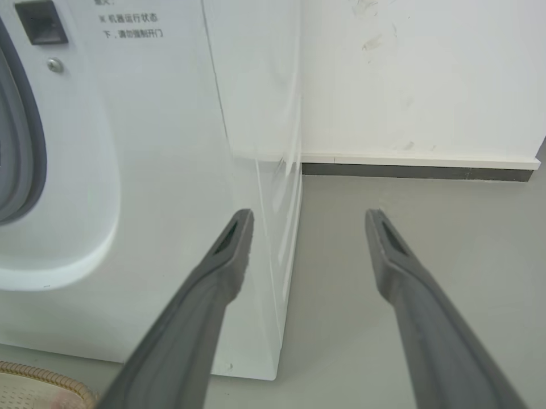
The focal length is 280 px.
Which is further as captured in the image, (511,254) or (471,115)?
(471,115)

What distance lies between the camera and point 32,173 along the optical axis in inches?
9.33

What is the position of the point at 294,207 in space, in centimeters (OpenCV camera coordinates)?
(4.6, 0.6, 59.2)

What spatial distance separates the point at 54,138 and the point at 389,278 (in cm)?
24.1

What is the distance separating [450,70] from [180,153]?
0.716m

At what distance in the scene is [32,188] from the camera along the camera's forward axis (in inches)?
9.88

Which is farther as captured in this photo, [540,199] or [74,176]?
[540,199]

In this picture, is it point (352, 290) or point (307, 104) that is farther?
point (307, 104)

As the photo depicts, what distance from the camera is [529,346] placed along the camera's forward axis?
16.61 inches

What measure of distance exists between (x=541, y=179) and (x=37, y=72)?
111.6 centimetres

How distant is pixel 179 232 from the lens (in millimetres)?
225

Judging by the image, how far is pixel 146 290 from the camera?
0.291 meters

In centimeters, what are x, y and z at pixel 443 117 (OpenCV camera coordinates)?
(44.8, -23.0, 68.8)

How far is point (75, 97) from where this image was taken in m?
0.186

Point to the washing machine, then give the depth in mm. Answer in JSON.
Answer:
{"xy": [170, 142], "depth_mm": 173}

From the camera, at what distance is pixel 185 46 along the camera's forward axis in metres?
0.137

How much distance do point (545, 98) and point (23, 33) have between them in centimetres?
94.7

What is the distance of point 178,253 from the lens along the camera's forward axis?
0.242 meters
